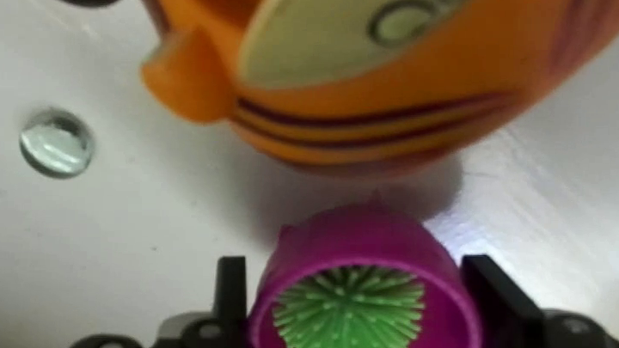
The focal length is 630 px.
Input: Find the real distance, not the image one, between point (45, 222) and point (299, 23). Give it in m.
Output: 0.131 m
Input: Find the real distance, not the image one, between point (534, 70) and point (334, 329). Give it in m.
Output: 0.087 m
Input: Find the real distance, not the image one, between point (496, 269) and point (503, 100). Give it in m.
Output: 0.066 m
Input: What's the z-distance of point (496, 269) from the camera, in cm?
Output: 15.5 cm
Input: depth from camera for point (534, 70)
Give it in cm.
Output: 9.5 cm
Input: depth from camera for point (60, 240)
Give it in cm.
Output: 18.7 cm
